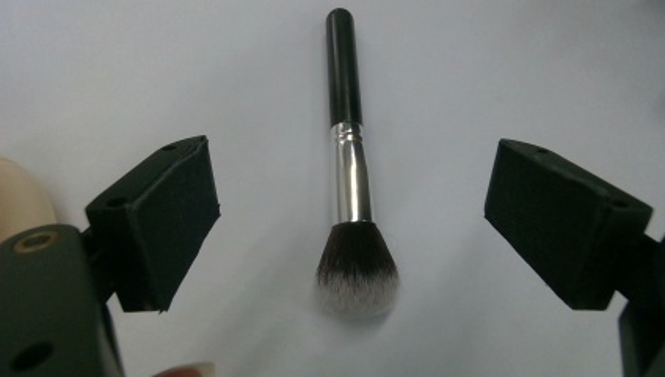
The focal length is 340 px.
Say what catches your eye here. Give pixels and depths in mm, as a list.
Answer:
- makeup brush (350, 167): 160 mm

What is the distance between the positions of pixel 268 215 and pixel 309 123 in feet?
0.18

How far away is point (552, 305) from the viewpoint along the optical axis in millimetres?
158

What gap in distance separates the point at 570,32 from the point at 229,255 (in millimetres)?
244

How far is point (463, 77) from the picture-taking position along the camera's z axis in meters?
0.20

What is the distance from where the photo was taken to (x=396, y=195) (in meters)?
0.17

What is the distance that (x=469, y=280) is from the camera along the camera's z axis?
0.526 feet

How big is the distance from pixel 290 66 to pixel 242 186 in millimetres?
77

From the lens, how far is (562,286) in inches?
2.99

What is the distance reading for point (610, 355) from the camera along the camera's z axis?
151 millimetres

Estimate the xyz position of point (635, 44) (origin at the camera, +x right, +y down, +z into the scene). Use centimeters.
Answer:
(19.0, -9.0, 21.2)

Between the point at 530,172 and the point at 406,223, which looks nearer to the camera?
the point at 530,172

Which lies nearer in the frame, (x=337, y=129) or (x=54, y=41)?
(x=337, y=129)

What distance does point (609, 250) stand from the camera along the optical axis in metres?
0.07

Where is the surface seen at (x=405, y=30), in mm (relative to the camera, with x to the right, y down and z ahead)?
(45, -98, 209)

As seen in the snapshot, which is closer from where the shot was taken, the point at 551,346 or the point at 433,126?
the point at 551,346

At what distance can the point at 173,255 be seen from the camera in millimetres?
77

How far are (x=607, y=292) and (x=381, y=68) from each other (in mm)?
160
